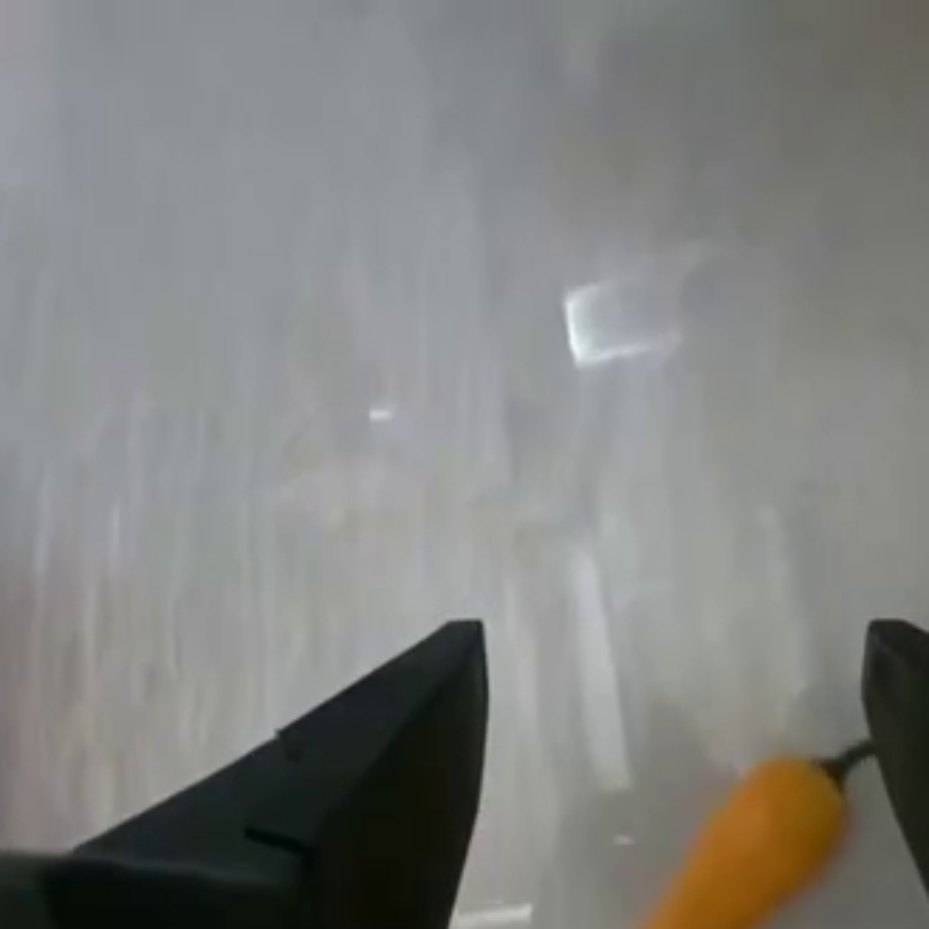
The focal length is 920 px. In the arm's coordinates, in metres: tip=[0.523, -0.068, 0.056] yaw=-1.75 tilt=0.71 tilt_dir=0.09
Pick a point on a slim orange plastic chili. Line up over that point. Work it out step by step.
Slim orange plastic chili: pixel (729, 882)
Going straight down, the gripper lands at: (724, 721)
Offset right in the picture ≈ 0.000 m
Offset up in the picture ≈ -0.024 m
Picture right, in the arm's axes = (cos(yaw), sin(yaw)) = (cos(-1.75), sin(-1.75)) = (-0.178, -0.984)
Picture up, in the arm's axes = (-sin(yaw), cos(yaw)) = (0.984, -0.178)
Move = offset right · picture right + offset up · picture up = 0.000 · (-0.178, -0.984) + (-0.024) · (0.984, -0.178) = (-0.024, 0.004) m
New position = tip + move = (0.523, -0.068) + (-0.024, 0.004) = (0.499, -0.064) m
Distance to move = √((-0.024)² + 0.004²) = 0.024 m
Lined up already (within 0.02 m)? 0.024 ≥ 0.02, so no
